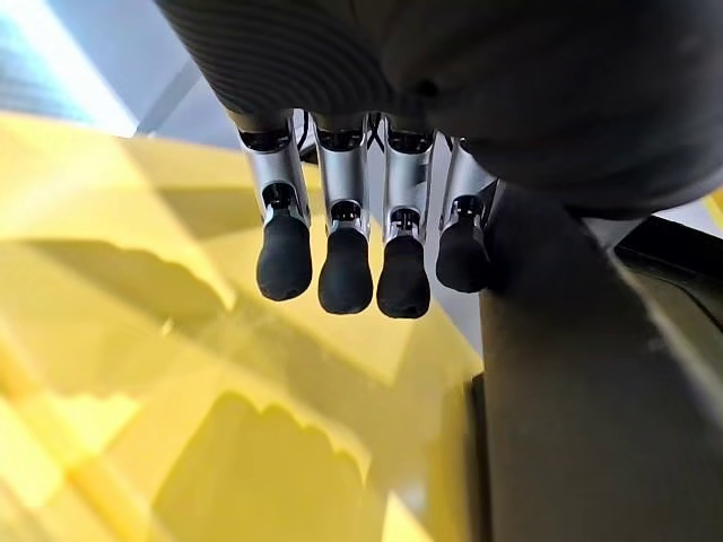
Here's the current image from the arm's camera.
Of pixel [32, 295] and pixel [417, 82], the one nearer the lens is pixel [417, 82].
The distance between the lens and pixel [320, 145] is 12.1 cm.
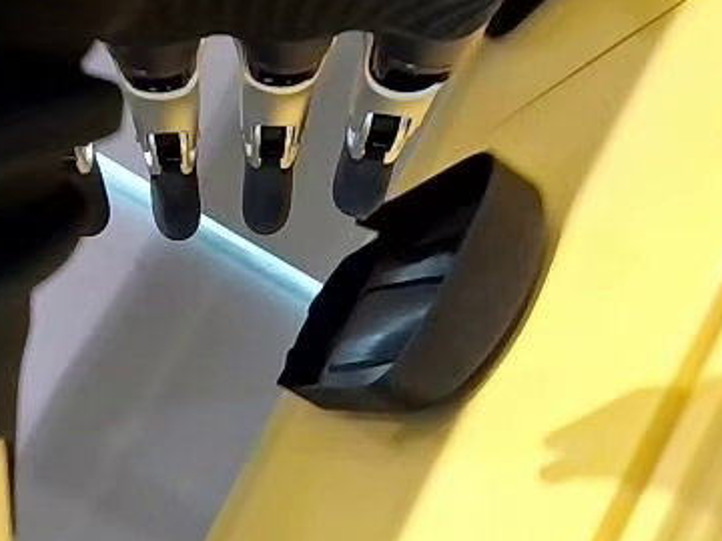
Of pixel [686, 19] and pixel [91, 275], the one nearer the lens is pixel [686, 19].
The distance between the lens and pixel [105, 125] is 6.1 cm.
